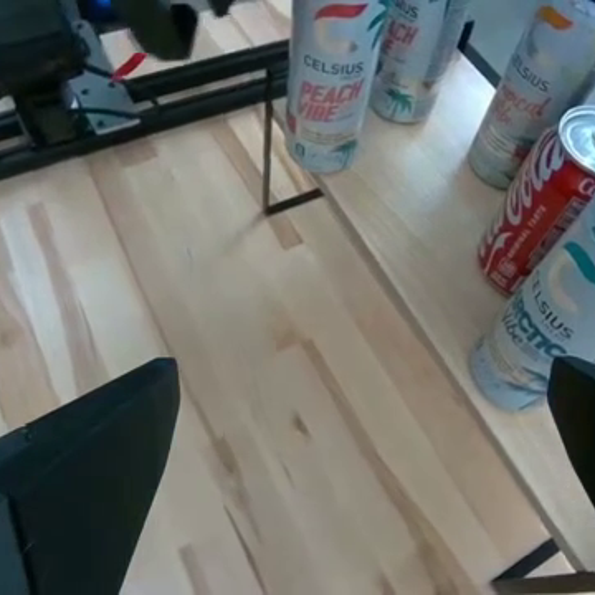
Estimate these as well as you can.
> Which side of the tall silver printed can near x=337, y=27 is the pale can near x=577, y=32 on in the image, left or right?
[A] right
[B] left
[A] right
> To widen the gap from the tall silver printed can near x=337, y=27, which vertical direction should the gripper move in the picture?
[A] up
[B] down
[B] down
